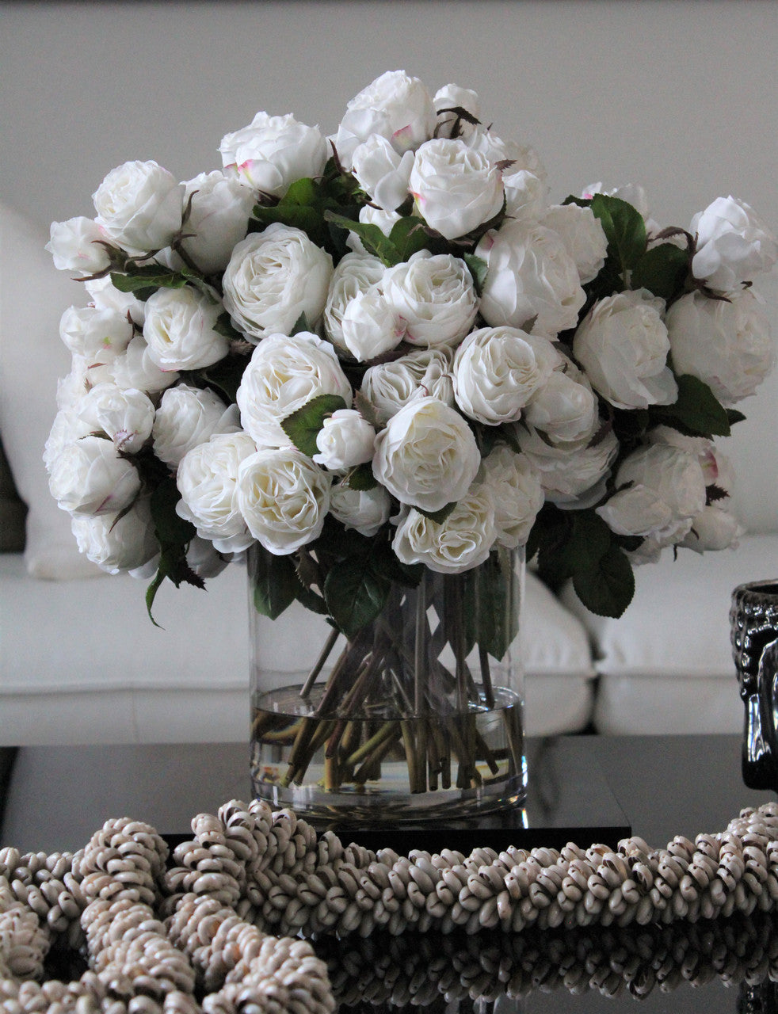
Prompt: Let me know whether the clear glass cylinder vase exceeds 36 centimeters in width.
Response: No.

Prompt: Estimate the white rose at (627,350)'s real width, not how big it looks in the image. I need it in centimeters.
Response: Something like 7.1 centimeters.

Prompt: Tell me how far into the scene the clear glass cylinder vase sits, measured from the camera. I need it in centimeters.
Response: About 109.0 centimeters.

